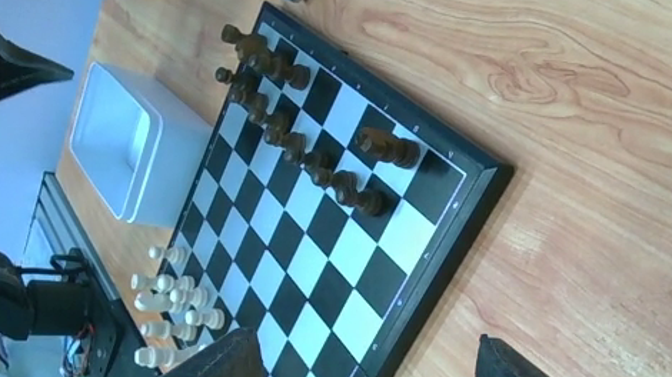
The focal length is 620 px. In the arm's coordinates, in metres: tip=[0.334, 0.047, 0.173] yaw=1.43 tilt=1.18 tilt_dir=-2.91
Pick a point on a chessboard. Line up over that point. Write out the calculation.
Chessboard: at (322, 262)
Going straight down, the gripper lands at: (628, 356)
Offset right in the picture ~ -0.189 m
Offset up in the picture ~ 0.064 m
Picture right, in the arm's axes = (cos(yaw), sin(yaw)) = (cos(1.43), sin(1.43)) = (0.140, 0.990)
Picture up, in the arm's axes = (-sin(yaw), cos(yaw)) = (-0.990, 0.140)
Move = offset right * picture right + offset up * picture up = -0.189 * (0.140, 0.990) + 0.064 * (-0.990, 0.140) = (-0.090, -0.178) m
Goal = tip + move = (0.334, 0.047) + (-0.090, -0.178) = (0.244, -0.131) m
Length of the move = sqrt((-0.090)**2 + (-0.178)**2) = 0.199 m
Lined up before the move (within 0.02 m)? 0.199 >= 0.02, so no
